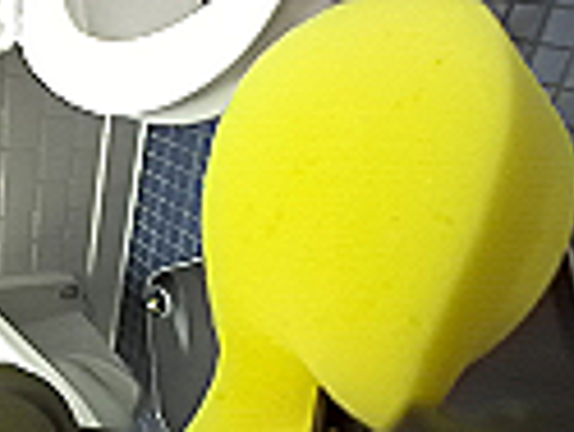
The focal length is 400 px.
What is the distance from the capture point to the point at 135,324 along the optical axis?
1.247 metres

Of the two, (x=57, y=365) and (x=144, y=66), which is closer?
(x=144, y=66)

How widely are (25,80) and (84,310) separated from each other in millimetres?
645

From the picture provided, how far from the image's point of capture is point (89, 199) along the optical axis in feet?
3.530

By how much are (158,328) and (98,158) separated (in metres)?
0.551

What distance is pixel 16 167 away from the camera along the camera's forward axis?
0.905 meters

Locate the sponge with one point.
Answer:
(378, 218)

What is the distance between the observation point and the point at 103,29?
0.586 metres

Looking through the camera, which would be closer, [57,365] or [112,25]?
[112,25]

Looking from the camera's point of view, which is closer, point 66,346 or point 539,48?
point 539,48

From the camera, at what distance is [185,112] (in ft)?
1.424

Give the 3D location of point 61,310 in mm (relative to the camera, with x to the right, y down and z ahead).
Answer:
(-617, 259, 1102)

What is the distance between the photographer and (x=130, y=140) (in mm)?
1097

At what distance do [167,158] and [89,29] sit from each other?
0.509 meters

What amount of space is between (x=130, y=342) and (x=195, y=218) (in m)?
0.535

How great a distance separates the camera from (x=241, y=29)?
34.0cm

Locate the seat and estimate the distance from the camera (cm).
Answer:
[149,71], 40.3 cm

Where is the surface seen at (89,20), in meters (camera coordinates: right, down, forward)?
(-0.277, -0.274, 0.566)

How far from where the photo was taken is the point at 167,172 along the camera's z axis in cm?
106.7
